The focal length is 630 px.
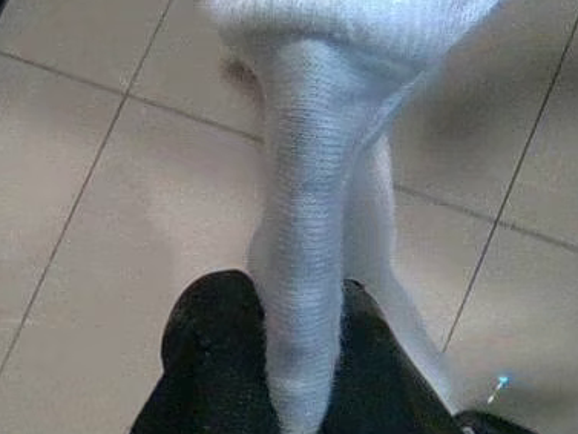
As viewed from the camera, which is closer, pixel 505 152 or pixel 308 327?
pixel 308 327

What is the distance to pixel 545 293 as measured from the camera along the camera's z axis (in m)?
0.771

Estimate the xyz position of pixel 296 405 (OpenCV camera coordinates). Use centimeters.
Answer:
(0.1, 1.8, 6.0)

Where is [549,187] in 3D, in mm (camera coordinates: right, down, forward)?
(314, -34, 798)

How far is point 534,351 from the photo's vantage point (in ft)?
2.491

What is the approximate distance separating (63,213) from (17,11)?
350 mm

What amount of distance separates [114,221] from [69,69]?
0.254 m

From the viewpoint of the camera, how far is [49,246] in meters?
0.867

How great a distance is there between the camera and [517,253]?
0.785m

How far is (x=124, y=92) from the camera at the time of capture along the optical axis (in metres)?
0.904

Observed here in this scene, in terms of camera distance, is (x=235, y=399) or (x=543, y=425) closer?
(x=235, y=399)

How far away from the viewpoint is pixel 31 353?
2.731 ft

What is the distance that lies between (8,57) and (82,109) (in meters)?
0.166

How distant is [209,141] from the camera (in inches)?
34.18

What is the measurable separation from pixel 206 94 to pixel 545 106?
1.444 ft

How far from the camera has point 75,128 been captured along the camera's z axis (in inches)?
35.51

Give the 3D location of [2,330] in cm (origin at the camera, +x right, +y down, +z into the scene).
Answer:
(-41.1, 16.3, 84.7)

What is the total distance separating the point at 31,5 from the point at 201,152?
15.27 inches

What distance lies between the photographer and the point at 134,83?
90.5 cm

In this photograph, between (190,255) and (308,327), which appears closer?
(308,327)
